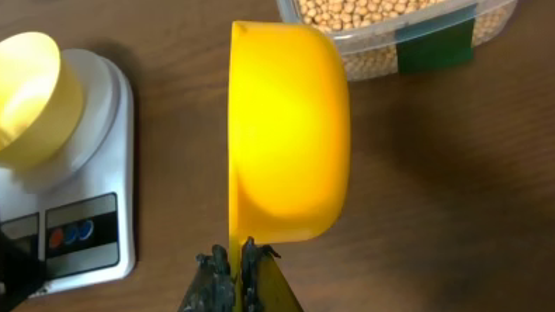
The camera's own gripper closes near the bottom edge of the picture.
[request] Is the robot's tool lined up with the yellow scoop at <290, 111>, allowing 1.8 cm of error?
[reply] no
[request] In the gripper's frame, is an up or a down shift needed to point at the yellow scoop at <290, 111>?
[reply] The gripper should go up.
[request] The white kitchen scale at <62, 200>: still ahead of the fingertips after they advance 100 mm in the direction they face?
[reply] yes
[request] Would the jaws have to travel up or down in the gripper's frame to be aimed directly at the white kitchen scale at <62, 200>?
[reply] Shift down.
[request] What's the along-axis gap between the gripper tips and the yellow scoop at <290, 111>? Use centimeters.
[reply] 2.4 cm forward.
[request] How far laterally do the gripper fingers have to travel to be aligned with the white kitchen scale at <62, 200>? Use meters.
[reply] 0.131 m to the left, roughly.
